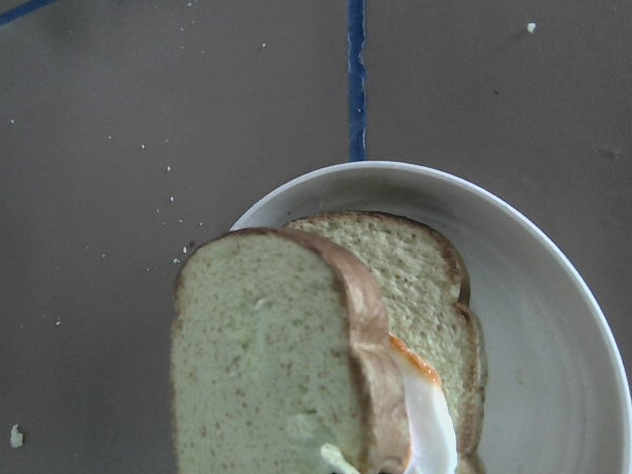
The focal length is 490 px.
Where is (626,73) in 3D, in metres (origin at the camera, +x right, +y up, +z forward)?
(0.121, 0.064, 0.189)

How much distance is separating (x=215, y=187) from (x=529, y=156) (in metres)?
0.17

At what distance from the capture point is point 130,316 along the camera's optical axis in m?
0.32

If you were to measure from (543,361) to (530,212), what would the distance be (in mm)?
61

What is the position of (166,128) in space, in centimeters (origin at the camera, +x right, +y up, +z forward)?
(-9.5, 6.9, 31.2)

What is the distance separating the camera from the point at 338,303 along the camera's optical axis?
0.14 meters

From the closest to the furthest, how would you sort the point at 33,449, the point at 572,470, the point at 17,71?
the point at 572,470, the point at 33,449, the point at 17,71

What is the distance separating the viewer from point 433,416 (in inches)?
6.08

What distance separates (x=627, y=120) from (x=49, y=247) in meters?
0.37

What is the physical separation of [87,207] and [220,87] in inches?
5.47

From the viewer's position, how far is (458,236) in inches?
8.32

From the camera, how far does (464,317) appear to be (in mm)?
196

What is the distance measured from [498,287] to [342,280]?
0.314 feet

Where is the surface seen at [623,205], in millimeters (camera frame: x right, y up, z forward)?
(119, 12, 188)

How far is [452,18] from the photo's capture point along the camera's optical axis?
0.732 ft

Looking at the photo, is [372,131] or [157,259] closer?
[372,131]

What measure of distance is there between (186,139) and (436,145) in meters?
0.16

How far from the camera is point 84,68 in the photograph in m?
0.35

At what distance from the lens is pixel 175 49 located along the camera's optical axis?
0.31m

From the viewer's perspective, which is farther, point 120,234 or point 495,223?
point 120,234

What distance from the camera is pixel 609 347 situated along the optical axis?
17.7 cm

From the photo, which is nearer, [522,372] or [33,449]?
[522,372]

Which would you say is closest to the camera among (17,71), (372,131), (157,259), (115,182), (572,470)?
(572,470)
